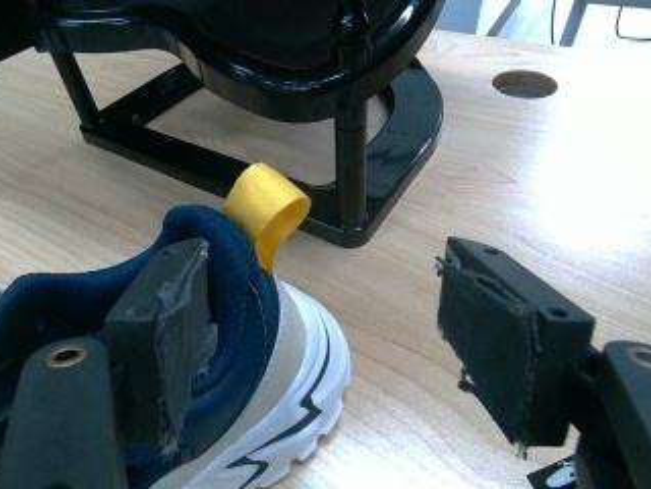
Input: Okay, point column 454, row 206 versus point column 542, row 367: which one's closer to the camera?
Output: point column 542, row 367
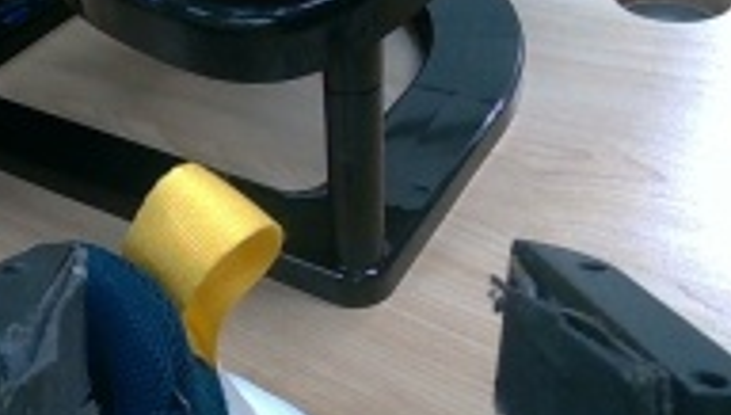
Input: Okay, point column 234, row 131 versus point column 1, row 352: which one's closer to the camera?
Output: point column 1, row 352
